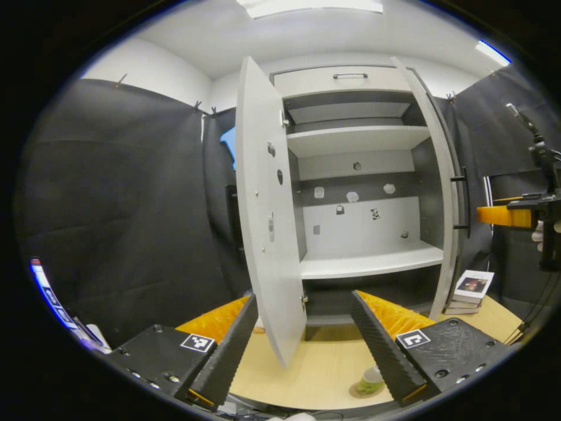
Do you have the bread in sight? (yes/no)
no
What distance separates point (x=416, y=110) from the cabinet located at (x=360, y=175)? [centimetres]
37.3 centimeters
